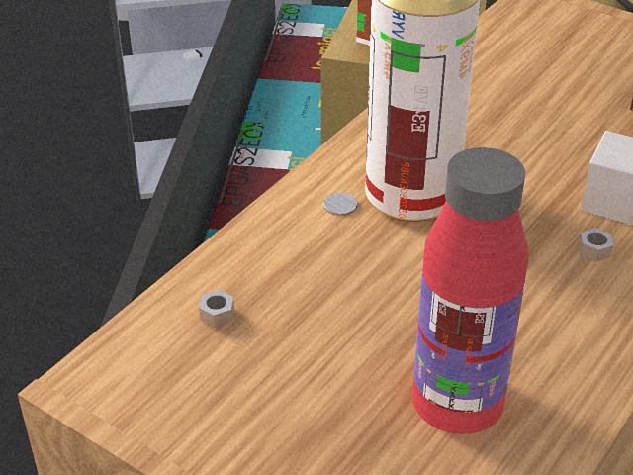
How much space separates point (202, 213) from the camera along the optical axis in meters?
1.412

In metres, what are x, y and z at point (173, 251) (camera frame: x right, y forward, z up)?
(-0.165, 1.272, -0.017)

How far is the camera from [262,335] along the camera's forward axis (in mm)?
542

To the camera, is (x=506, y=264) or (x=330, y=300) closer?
(x=506, y=264)

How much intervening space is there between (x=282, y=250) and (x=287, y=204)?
4.0 cm

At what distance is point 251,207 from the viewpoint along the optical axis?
0.620m

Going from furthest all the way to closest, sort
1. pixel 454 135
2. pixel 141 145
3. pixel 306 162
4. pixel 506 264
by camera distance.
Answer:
pixel 141 145 → pixel 306 162 → pixel 454 135 → pixel 506 264

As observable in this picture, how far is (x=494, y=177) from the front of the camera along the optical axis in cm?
42.3

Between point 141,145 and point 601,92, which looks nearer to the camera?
point 601,92

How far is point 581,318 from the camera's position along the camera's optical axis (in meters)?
0.552

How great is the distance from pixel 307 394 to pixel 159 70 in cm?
208.6

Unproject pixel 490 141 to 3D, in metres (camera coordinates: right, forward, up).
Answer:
(0.105, 0.669, 0.058)

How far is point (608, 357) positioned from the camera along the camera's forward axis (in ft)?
1.742

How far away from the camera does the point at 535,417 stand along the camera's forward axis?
1.649 ft

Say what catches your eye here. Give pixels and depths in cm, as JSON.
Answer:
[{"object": "nut", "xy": [217, 302], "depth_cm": 55.5}, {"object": "bottle", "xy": [471, 294], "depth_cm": 44.0}]

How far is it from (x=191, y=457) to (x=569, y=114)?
344mm

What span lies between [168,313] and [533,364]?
0.596ft

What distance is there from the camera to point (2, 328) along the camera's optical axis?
225.1 centimetres
